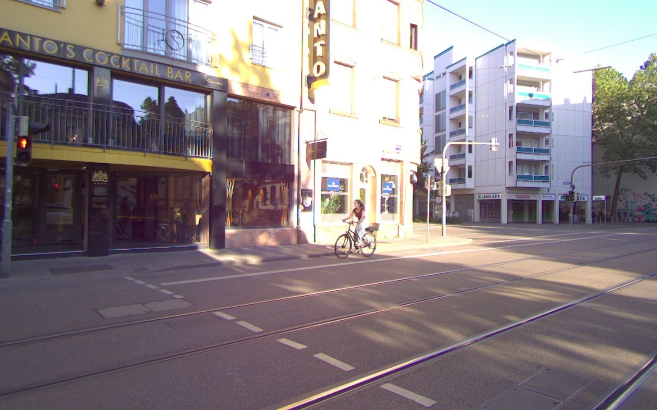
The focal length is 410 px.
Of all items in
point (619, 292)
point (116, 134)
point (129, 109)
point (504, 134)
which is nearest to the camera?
point (619, 292)

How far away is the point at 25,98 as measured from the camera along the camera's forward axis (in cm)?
931

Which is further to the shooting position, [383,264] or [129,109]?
[129,109]

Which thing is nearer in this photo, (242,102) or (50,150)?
(50,150)

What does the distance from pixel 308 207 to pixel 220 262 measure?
225 inches

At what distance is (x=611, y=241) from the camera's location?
1890cm

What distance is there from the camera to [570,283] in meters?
8.17

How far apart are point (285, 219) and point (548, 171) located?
40832mm

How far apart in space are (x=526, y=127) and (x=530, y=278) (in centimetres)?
3982

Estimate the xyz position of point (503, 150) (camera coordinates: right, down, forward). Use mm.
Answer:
(18291, -5585, 44333)

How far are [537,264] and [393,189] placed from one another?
31.9 feet

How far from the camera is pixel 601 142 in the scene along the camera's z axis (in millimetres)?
57853

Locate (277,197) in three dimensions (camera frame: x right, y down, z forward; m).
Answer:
(-2.02, -0.29, 16.23)

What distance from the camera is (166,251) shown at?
11.5 meters

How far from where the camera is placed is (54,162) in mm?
11572

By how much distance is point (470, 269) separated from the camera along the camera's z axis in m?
9.79

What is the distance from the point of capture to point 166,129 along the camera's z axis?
12.5m

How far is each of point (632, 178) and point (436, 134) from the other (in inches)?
1073

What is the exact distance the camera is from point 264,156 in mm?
14819

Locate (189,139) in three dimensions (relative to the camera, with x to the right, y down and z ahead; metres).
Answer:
(-4.43, -2.00, 12.87)

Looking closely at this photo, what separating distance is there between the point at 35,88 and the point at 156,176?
24.8 feet

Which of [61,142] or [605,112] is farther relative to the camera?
[605,112]

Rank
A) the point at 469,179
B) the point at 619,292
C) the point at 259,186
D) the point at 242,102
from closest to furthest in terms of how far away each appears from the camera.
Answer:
the point at 619,292, the point at 242,102, the point at 259,186, the point at 469,179
